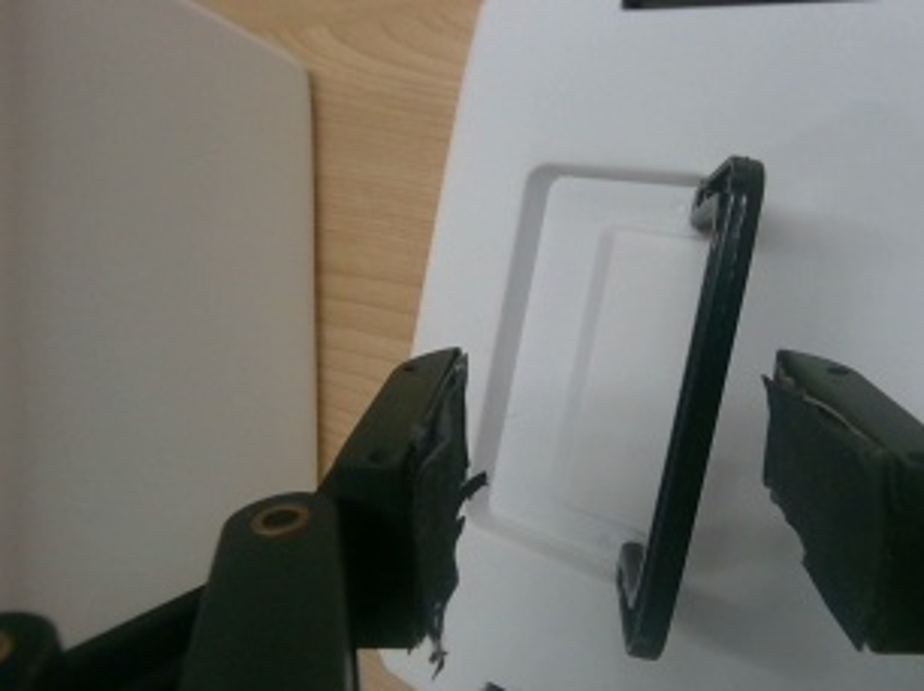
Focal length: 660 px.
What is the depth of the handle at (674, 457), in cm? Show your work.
Physical size ≈ 10.4 cm
Edge pixels: (633, 656), (737, 157)
Apparent size = √((737 − 633)² + (656 − 157)²) = 510 px
Distance from the camera = focal length × physical size / apparent size = 660 × 10.4 / 510 = 13.5 cm
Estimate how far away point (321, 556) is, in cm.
6.5
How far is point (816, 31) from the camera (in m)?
0.155
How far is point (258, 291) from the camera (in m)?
0.242
